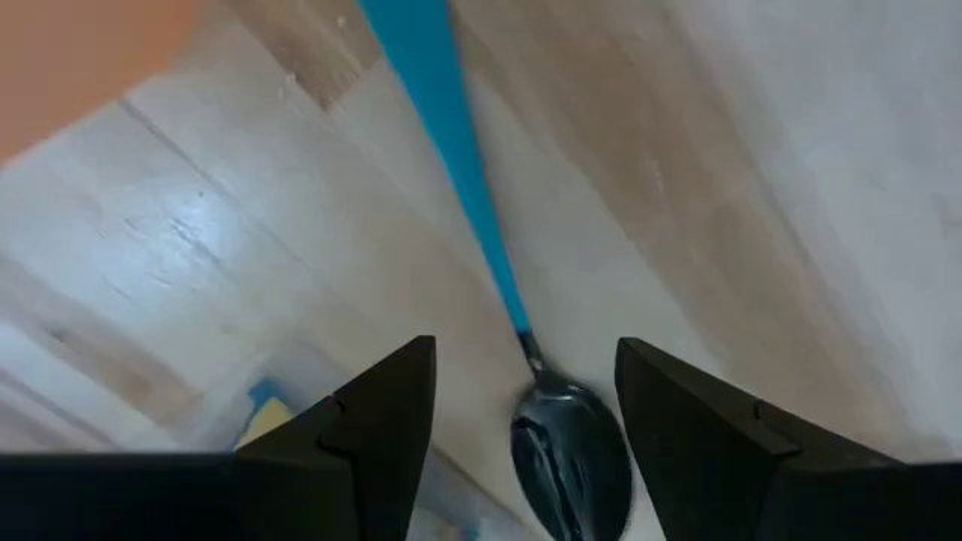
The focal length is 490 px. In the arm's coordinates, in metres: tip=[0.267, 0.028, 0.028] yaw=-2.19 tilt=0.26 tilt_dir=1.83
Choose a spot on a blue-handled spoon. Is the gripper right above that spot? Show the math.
Blue-handled spoon: at (453, 151)
Spot straight below the gripper: (541, 259)
Error right in the picture ~ -0.025 m
Error up in the picture ~ 0.032 m
Picture right, in the arm's axes = (cos(yaw), sin(yaw)) = (cos(-2.19), sin(-2.19)) = (-0.580, -0.814)
Picture up, in the arm's axes = (-sin(yaw), cos(yaw)) = (0.814, -0.580)
Move = error right * picture right + error up * picture up = -0.025 * (-0.580, -0.814) + 0.032 * (0.814, -0.580) = (0.041, 0.002) m
New position = tip + move = (0.267, 0.028) + (0.041, 0.002) = (0.308, 0.030) m
Distance to move = sqrt(0.041**2 + 0.002**2) = 0.041 m
Lined up (within 0.02 m)? 0.041 >= 0.02, so no
